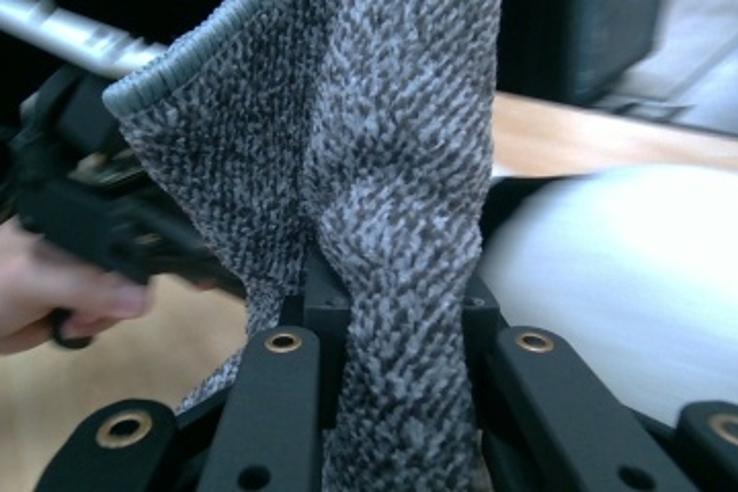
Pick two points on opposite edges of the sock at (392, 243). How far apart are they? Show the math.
Real size ≈ 2.8 cm
Endpoints: (318, 241), (477, 247)
Apparent size = √((477 − 318)² + (247 − 241)²) = 159 px
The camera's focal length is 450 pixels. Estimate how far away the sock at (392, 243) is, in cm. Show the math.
Distance from the camera = focal length × real size ÷ apparent size = 450 × 2.8 ÷ 159 = 7.9 cm
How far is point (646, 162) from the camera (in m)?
0.344
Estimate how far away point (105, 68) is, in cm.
17.8
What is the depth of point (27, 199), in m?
0.183
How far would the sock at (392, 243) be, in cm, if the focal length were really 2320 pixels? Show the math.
Distance from the camera = focal length × real size ÷ apparent size = 2320 × 2.8 ÷ 159 = 40.9 cm
